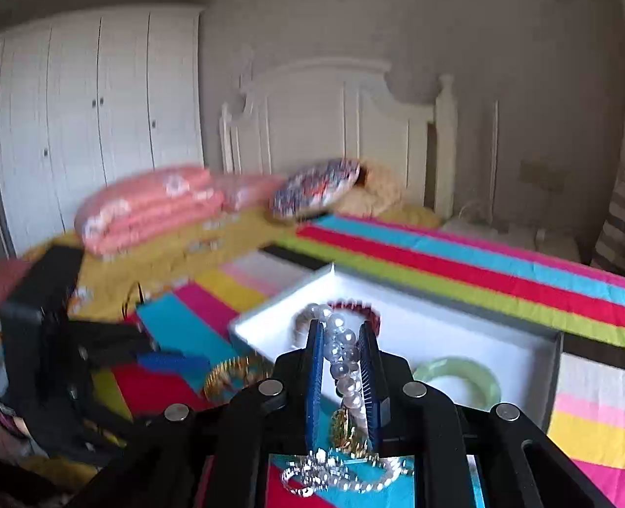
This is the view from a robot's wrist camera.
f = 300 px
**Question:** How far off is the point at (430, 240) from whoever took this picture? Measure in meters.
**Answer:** approximately 0.520 meters

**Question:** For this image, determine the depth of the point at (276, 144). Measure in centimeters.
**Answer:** approximately 165.8 centimeters

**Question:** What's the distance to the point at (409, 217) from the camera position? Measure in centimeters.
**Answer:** approximately 106.4 centimeters

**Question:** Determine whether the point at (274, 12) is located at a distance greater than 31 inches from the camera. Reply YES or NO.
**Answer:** YES

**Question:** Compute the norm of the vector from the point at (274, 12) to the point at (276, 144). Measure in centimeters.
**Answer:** approximately 85.9 centimeters

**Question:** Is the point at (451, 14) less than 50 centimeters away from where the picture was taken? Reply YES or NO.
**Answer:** NO

